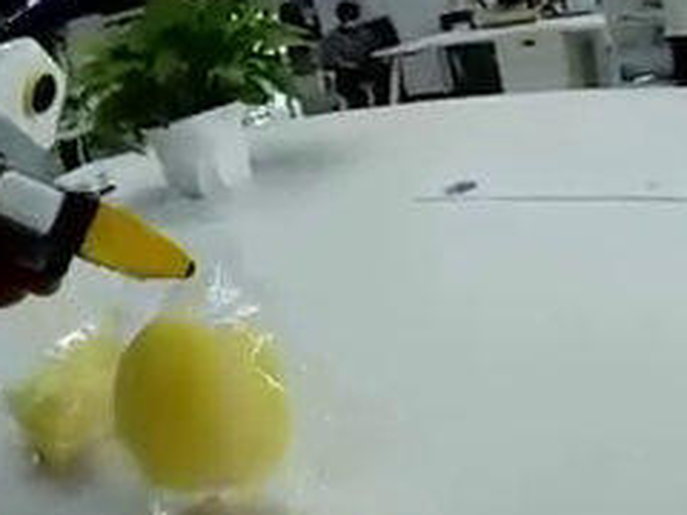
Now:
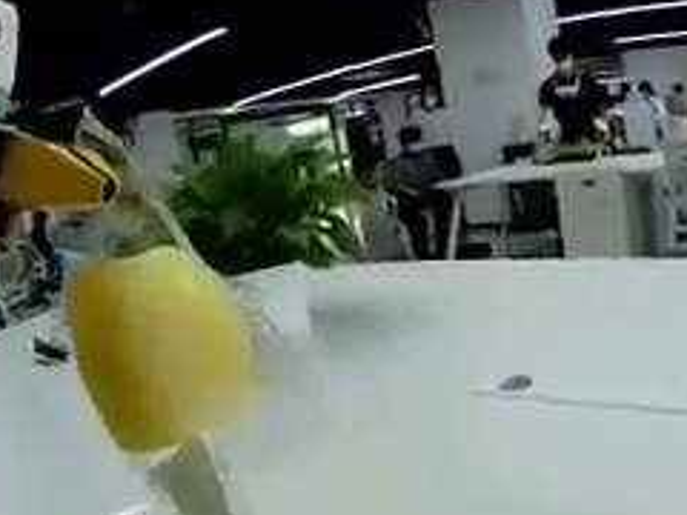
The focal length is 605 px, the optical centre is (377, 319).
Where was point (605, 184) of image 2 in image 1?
[546, 44]
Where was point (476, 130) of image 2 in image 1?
[412, 1]
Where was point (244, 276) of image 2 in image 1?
[182, 121]
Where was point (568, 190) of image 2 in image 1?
[508, 51]
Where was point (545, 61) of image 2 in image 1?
out of view
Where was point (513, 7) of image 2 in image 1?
out of view
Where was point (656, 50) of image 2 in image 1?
out of view
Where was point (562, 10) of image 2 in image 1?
out of view
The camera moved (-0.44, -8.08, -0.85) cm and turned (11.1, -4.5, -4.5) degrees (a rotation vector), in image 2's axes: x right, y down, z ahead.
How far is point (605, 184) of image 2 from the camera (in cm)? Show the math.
In image 1: (546, 44)
Lens distortion: too large to triangulate
Depth by eye: about 305.2 cm
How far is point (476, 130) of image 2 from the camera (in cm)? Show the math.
In image 1: (412, 1)
Lens distortion: too large to triangulate
Depth by eye: about 532.1 cm
